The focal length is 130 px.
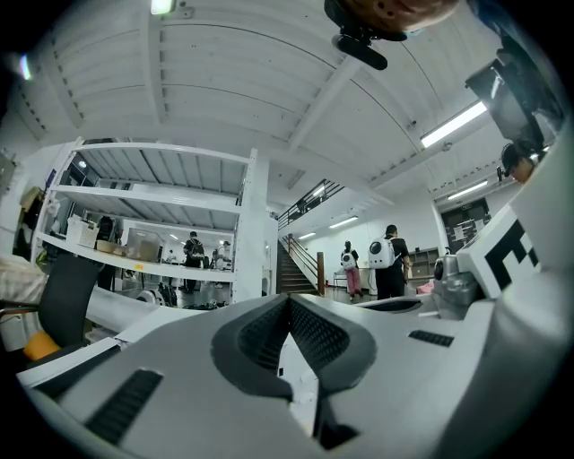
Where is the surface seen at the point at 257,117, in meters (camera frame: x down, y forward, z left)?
(-1.441, 1.437, 0.375)

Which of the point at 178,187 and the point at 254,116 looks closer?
the point at 178,187

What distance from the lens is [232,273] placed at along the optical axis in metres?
0.71

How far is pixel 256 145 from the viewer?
1.60m

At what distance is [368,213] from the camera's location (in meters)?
3.68

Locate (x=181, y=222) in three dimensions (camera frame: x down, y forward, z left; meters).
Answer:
(-0.062, 1.090, 0.993)

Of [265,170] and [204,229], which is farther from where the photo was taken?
[265,170]

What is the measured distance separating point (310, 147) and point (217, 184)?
1503 mm

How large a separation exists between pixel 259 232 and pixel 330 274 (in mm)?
3972

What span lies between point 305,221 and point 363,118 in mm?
3675

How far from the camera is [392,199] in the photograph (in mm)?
2988

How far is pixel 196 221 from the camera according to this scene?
42.18 inches

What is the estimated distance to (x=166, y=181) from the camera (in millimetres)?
1087

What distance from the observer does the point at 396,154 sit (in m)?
1.78

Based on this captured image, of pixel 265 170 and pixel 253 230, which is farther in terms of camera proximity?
pixel 265 170

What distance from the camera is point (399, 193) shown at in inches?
111.71

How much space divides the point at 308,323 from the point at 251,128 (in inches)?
84.65

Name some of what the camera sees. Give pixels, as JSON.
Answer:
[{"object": "staircase", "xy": [300, 268]}]
